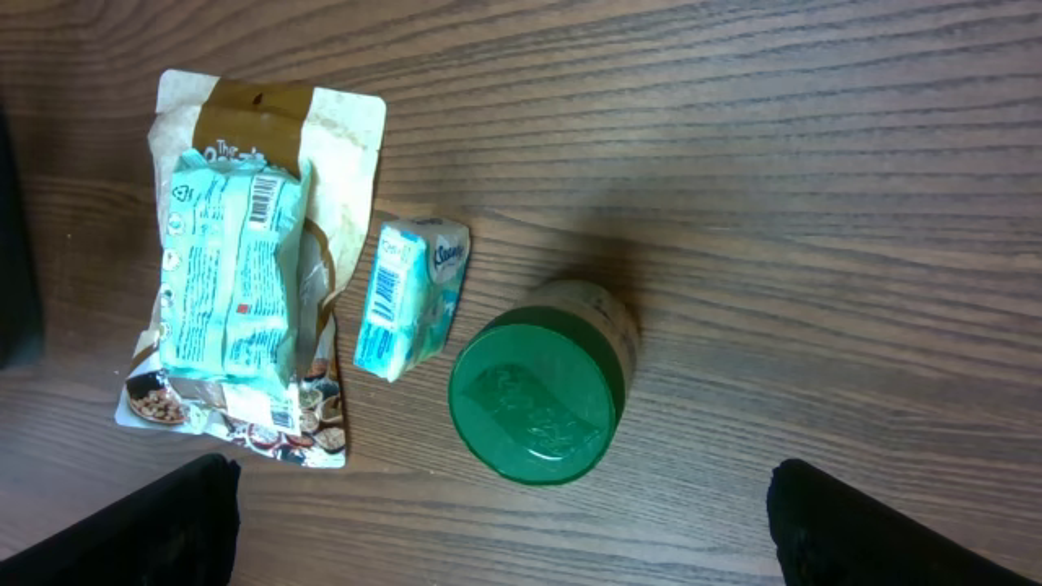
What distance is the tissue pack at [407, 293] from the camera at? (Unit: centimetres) approximately 23.9 cm
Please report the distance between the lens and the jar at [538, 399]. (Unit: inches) approximately 7.7 in
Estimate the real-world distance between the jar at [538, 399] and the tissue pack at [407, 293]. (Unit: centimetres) approximately 8.2 cm
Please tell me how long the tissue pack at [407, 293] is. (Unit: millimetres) approximately 79 mm
